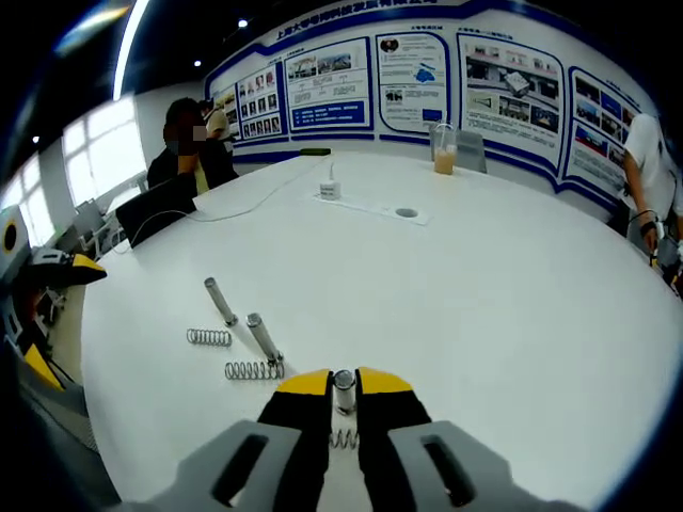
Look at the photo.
> Tell me the distance between the camera and the point at (490, 302).
21.7 cm
> Taking the point at (169, 181) as the closer one, how much farther is the point at (248, 94)?
203.6 cm
> How much distance lies between the point at (415, 373) and the point at (169, 181), point to point?
64.5 cm
> Please tell me the depth of the point at (415, 373) as seen from the camera.
16.3 cm
